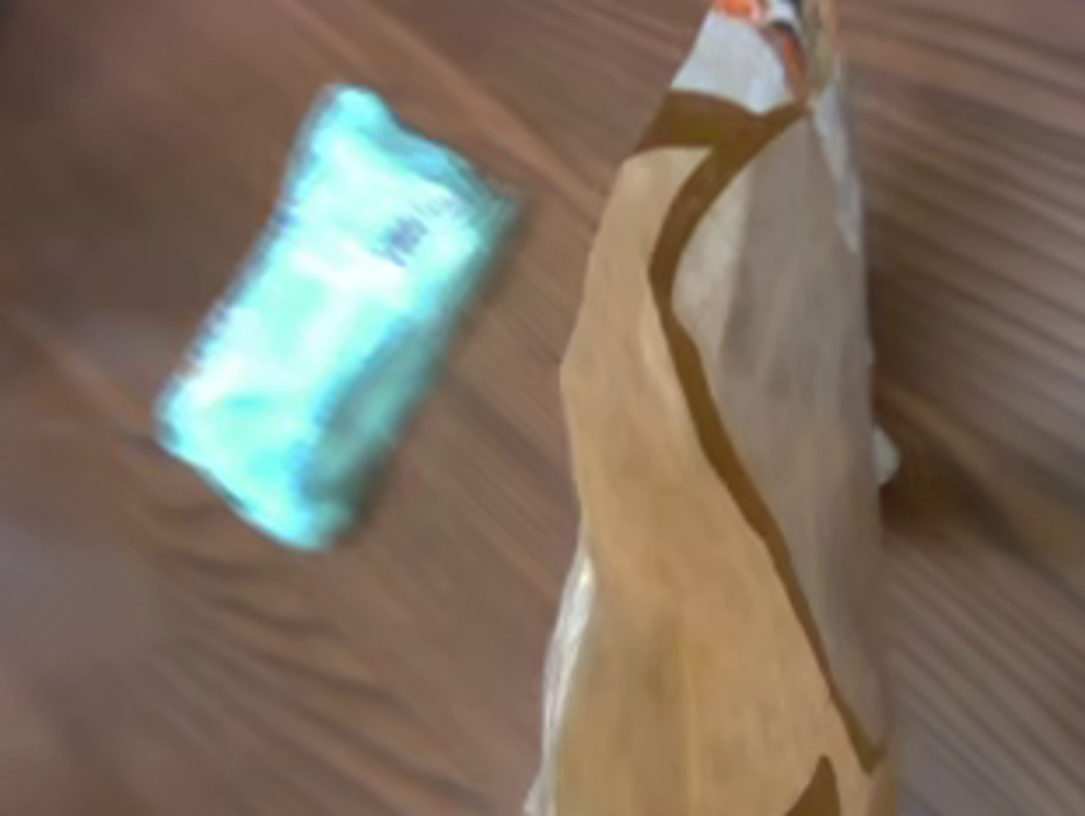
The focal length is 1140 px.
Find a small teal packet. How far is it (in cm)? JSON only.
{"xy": [288, 404], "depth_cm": 33.0}
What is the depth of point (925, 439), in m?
0.271
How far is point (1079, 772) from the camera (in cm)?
25.2
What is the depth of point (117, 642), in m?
0.406
